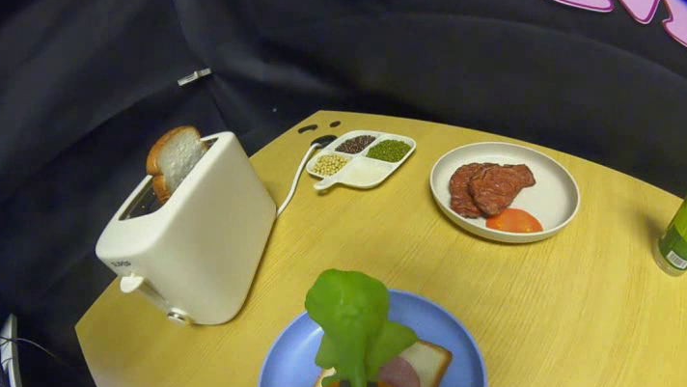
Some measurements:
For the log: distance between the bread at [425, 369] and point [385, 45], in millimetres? Somewhere around 648 mm.
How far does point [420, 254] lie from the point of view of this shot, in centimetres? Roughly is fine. Close to 35 cm.
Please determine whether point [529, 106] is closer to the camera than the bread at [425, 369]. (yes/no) no
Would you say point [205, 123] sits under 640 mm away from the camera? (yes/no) no
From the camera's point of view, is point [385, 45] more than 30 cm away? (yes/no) yes
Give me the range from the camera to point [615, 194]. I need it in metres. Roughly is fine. About 0.35 m.
